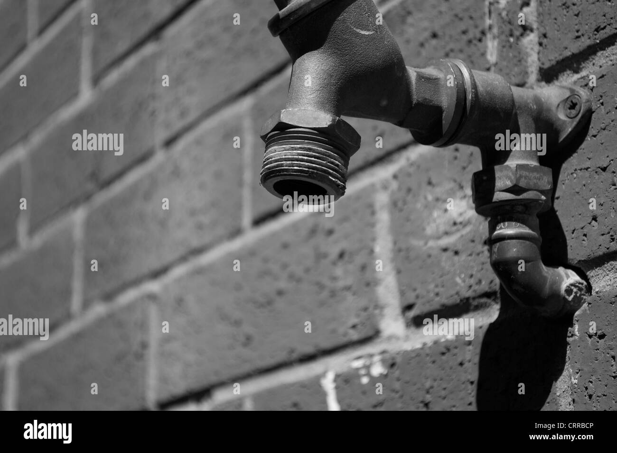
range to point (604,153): 577 millimeters
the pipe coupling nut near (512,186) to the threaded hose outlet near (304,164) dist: 99 millimeters
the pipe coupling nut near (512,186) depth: 559 millimeters
